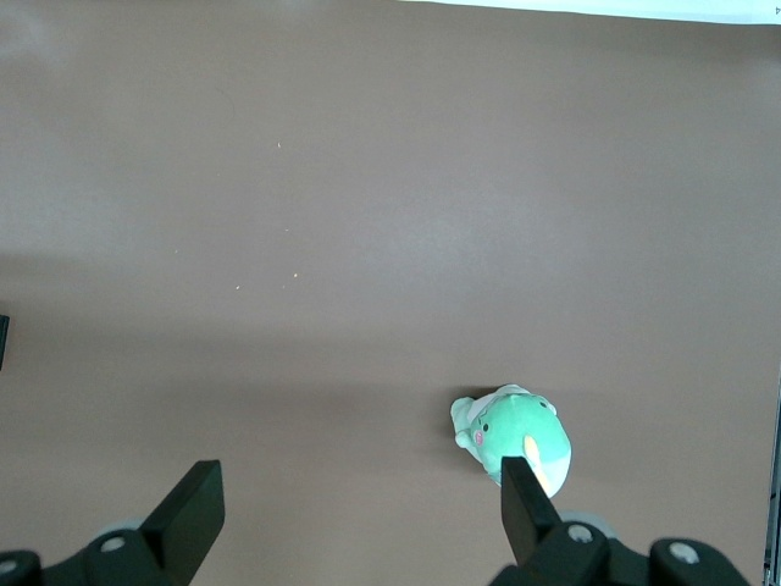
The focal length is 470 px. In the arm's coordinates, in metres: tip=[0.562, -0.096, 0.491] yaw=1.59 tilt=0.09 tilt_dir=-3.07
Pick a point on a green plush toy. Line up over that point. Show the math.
Green plush toy: at (514, 421)
Spot straight below the gripper: (384, 330)
Gap right in the image ≈ 0.138 m
Gap up in the image ≈ -0.084 m
Image right, in the arm's axes = (cos(yaw), sin(yaw)) = (cos(1.59), sin(1.59)) = (-0.019, 1.000)
Image up, in the arm's axes = (-sin(yaw), cos(yaw)) = (-1.000, -0.019)
Move = gap right × image right + gap up × image up = 0.138 × (-0.019, 1.000) + (-0.084) × (-1.000, -0.019) = (0.081, 0.140) m
Target = tip + move = (0.562, -0.096) + (0.081, 0.140) = (0.643, 0.044) m
Distance to move = √(0.081² + 0.140²) = 0.162 m
Already lined up (within 0.02 m)? 0.162 ≥ 0.02, so no
